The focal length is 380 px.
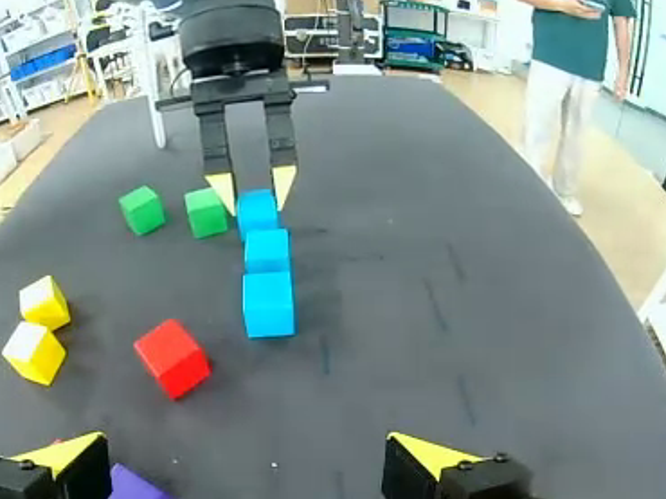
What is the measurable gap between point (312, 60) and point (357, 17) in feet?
4.45

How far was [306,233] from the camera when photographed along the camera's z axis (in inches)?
12.62

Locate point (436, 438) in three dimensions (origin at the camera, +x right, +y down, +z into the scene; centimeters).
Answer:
(6.2, 10.1, 18.8)

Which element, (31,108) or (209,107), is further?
(31,108)

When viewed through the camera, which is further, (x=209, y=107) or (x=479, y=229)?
(x=479, y=229)

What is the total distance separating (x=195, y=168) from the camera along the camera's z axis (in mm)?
411

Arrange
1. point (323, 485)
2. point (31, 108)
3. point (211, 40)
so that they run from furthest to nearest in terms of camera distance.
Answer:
point (31, 108), point (211, 40), point (323, 485)

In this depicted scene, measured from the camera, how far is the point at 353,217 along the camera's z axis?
33.9cm

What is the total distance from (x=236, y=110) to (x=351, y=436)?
0.51 m

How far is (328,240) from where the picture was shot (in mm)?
313

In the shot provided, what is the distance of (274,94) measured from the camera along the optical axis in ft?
0.90

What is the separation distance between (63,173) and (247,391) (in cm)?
43.7

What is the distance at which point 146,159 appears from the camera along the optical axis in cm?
43.7

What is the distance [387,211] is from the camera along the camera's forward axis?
0.35m

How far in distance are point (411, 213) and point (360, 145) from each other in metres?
0.15

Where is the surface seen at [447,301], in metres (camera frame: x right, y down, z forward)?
(0.084, 0.035, 0.266)

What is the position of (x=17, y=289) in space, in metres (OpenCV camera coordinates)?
(-0.289, 0.026, 0.263)

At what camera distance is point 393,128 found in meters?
0.50

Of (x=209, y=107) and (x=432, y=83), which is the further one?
(x=432, y=83)

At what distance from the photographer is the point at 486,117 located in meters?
2.69

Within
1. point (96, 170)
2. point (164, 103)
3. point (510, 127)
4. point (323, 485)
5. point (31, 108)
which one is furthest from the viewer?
point (31, 108)

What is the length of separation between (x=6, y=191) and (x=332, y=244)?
2820 millimetres

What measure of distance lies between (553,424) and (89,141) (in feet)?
2.22
